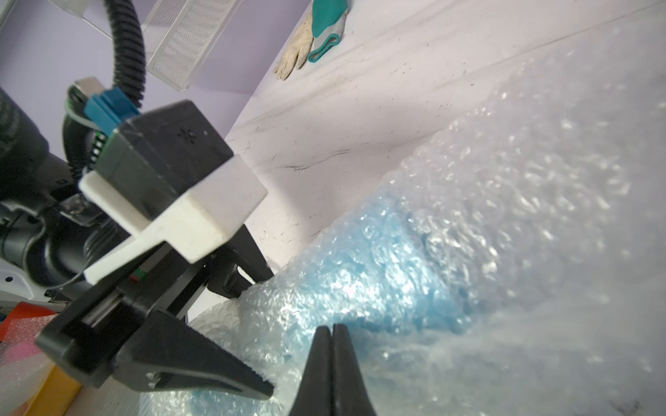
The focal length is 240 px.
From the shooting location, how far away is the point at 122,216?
0.087m

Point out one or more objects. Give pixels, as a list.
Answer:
- light-blue goblet (397,261)

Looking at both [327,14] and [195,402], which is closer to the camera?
[195,402]

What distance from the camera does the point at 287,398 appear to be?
119 millimetres

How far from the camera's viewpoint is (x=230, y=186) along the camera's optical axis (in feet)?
0.299

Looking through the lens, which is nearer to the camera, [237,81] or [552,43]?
[552,43]

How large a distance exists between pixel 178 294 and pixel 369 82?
280 mm

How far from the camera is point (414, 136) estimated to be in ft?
0.704

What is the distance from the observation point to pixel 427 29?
0.848ft

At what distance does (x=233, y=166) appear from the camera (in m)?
0.095

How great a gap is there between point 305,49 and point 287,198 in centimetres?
32.0

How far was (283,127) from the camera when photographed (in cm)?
40.0

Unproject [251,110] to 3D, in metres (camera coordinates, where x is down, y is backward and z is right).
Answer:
(-0.217, -0.555, -0.195)

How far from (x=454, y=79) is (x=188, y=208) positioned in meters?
0.230

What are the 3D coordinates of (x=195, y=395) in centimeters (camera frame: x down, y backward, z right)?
(10.4, -14.0, -8.2)

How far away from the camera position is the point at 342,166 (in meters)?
0.263

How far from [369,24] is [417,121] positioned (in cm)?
22.1

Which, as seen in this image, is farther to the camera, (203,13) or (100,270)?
(203,13)
